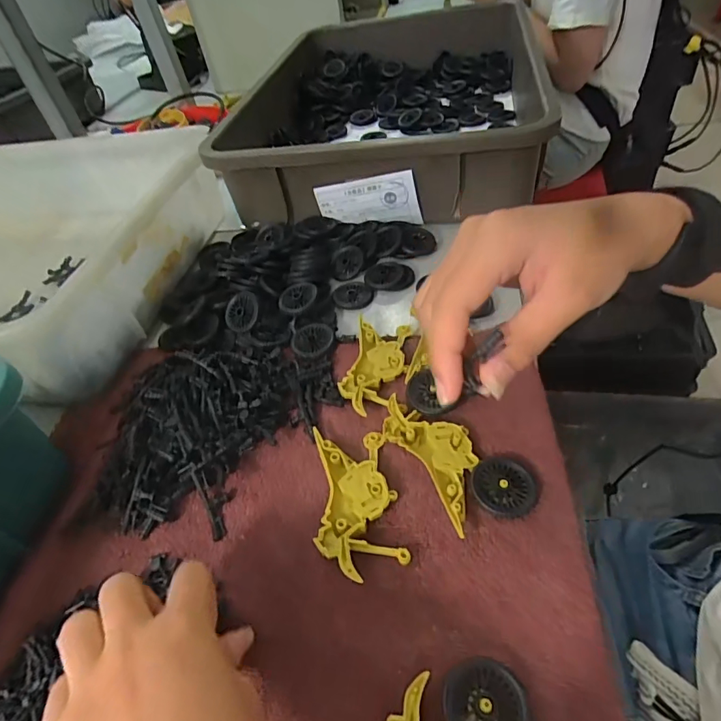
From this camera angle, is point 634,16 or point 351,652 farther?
point 634,16

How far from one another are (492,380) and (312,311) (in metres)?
0.241

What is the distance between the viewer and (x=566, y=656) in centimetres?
22.5

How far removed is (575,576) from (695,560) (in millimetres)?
200

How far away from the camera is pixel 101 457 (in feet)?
1.091

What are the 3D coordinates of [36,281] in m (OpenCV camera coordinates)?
(-0.373, -0.090, 0.538)

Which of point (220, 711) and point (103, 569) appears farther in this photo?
point (103, 569)

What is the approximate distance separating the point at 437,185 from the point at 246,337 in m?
0.242

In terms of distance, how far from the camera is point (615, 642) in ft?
1.186

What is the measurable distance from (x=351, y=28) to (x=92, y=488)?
87.6cm

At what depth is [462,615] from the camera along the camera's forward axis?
246mm

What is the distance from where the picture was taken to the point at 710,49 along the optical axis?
0.921 metres

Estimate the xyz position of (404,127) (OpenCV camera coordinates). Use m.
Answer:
(0.064, -0.338, 0.680)

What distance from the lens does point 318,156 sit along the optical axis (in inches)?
18.11

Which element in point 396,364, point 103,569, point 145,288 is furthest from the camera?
point 145,288

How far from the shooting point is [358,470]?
0.303 m

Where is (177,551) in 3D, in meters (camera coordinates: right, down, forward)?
(-0.113, 0.118, 0.289)

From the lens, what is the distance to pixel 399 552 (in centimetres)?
26.5

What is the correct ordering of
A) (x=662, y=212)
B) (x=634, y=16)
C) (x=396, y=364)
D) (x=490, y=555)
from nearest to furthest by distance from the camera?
(x=662, y=212)
(x=490, y=555)
(x=396, y=364)
(x=634, y=16)

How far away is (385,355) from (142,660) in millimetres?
249

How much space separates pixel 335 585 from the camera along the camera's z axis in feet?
0.861

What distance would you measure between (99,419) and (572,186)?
47.34 inches

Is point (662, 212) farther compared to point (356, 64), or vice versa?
point (356, 64)
